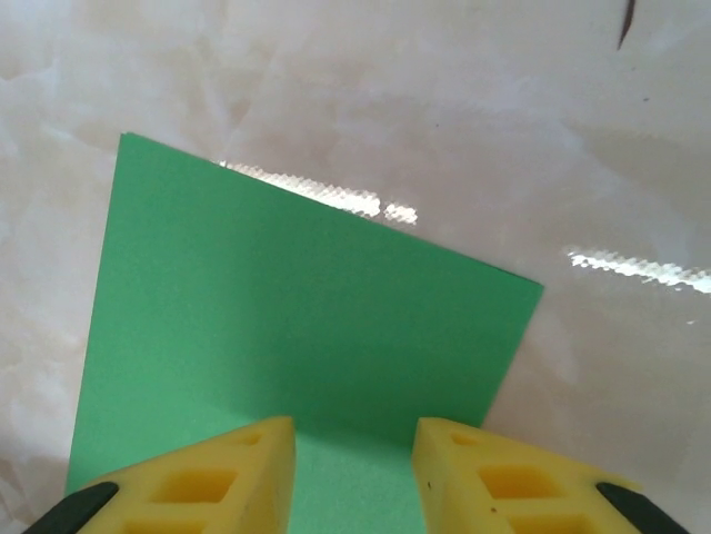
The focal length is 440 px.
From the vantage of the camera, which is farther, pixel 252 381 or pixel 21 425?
pixel 21 425

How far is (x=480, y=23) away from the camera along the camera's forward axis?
7.6 centimetres

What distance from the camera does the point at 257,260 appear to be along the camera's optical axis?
0.311 ft

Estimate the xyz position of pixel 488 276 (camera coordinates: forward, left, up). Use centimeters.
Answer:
(8.3, -2.5, -0.1)

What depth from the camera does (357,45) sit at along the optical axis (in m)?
0.081

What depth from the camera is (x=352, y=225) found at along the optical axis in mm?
88

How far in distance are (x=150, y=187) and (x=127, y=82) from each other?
23 millimetres

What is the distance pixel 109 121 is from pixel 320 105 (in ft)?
0.164

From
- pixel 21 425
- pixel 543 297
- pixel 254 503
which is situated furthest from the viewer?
pixel 21 425

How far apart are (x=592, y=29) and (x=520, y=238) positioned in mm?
36

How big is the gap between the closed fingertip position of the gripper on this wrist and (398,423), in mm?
9

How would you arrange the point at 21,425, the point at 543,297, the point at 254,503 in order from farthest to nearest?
the point at 21,425 > the point at 543,297 > the point at 254,503

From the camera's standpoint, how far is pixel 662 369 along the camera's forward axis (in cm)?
7.9

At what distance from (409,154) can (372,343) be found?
0.039 m

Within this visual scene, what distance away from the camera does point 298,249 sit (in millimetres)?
92

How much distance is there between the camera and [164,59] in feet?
0.300

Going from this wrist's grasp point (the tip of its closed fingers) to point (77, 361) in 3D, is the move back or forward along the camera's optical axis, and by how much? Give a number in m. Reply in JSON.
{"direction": "forward", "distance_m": 0.020}

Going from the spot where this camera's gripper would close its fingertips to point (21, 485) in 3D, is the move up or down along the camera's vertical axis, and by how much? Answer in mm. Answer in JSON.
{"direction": "down", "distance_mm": 28}

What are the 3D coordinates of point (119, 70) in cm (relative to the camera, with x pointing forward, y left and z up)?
(9.4, 5.2, 4.4)

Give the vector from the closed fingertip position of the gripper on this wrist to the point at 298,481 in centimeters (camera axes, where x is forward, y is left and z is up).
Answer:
(1.0, 1.4, -1.4)

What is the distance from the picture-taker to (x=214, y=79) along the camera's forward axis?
0.089m

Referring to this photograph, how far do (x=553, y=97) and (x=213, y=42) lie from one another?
67 mm

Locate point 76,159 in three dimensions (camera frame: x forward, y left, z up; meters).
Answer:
(0.101, 0.066, 0.026)

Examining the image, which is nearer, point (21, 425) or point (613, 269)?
point (613, 269)

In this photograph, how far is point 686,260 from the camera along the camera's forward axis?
7.5cm

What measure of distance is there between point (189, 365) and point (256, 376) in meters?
0.018

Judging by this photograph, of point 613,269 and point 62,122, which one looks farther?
point 62,122
